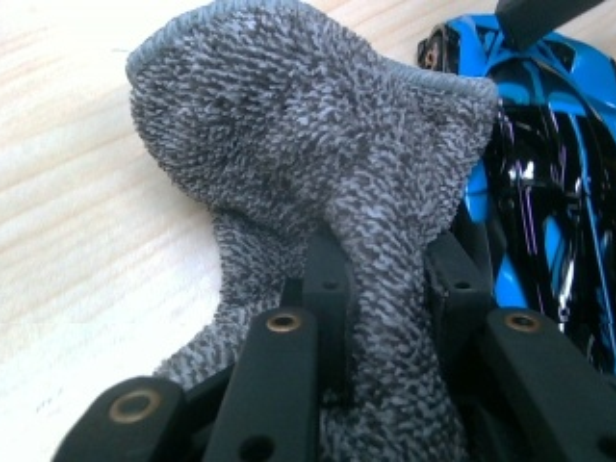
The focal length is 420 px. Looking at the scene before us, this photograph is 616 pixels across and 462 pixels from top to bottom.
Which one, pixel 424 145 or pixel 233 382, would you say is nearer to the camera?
pixel 233 382

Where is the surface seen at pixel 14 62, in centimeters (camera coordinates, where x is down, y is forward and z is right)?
(-5.6, 14.5, -9.7)

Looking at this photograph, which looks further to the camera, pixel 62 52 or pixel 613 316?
pixel 62 52

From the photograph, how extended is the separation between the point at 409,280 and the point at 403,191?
0.018 metres

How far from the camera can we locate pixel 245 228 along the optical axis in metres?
0.105

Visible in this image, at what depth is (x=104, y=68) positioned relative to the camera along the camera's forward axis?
0.484 ft

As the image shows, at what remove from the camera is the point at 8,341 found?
4.48 inches

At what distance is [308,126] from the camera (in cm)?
8.5

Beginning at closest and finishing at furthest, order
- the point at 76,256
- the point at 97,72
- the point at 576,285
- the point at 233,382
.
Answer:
the point at 233,382 → the point at 576,285 → the point at 76,256 → the point at 97,72

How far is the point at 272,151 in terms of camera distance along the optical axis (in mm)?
90

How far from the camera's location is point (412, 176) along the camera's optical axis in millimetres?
86

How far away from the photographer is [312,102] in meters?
0.086

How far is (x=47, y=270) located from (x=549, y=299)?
136 mm

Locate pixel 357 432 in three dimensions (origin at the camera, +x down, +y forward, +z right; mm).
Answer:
(34, 70, 8)

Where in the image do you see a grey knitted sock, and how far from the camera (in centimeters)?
[314, 145], 8.5 centimeters

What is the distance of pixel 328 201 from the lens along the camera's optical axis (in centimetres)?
8.7

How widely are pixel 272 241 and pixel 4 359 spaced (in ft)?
0.249

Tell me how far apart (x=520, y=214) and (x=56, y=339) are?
5.04 inches
